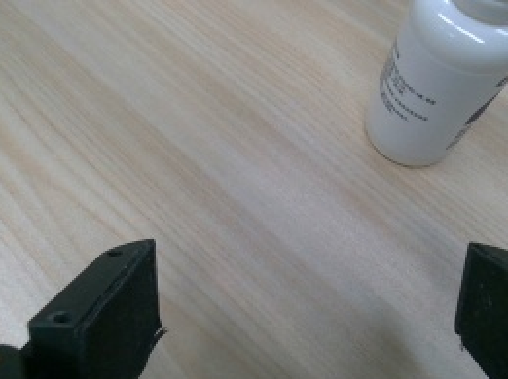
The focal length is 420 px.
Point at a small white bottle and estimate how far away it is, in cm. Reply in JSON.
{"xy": [468, 39], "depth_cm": 9.3}
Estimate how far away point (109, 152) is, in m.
0.137
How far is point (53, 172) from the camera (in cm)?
13.4
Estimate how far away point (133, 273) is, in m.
0.079
